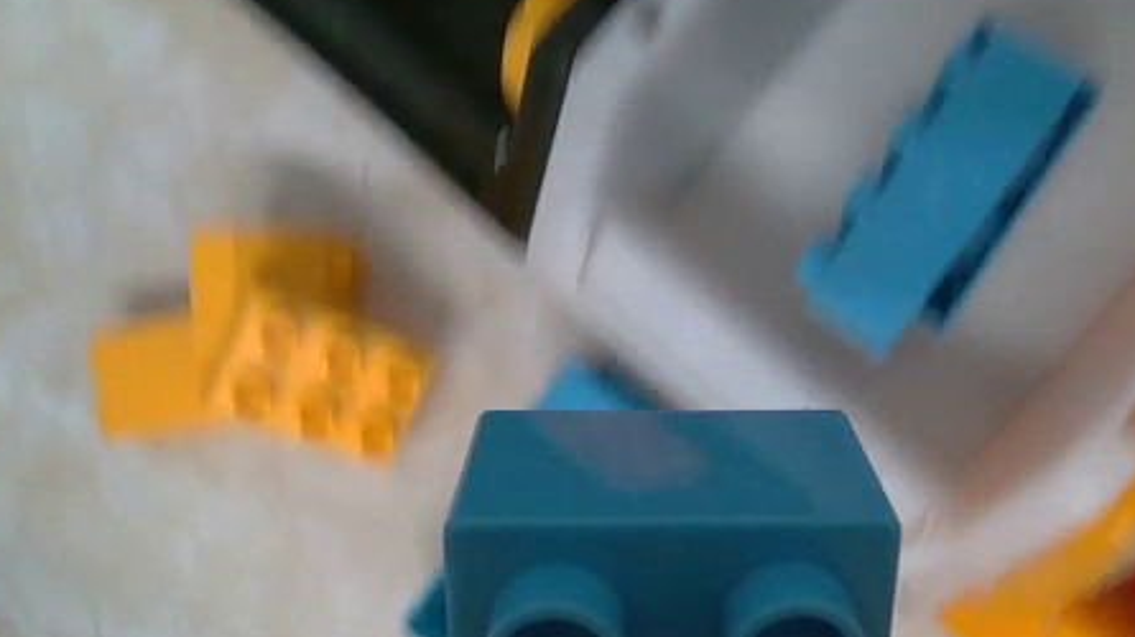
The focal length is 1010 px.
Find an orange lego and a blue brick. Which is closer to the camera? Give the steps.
Orange lego: pixel (309, 373), depth ~ 24.4 cm
Blue brick: pixel (672, 582), depth ~ 7.0 cm
Comparison: 7.0 < 24.4
Answer: blue brick
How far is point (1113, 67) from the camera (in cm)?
23.9
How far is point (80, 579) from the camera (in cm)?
29.5
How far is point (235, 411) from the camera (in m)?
0.237
